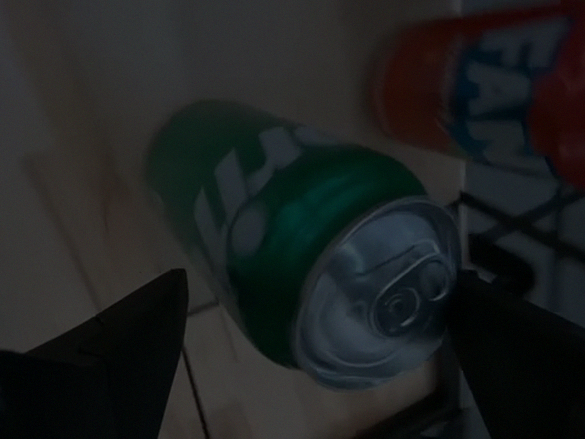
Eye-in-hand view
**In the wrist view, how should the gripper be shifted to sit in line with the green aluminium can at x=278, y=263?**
To face the green aluminium can at x=278, y=263 head-on, the hand should translate 1.1 cm to the left and 1.7 cm up.

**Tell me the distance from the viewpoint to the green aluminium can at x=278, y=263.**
The distance from the camera to the green aluminium can at x=278, y=263 is 8.5 cm.

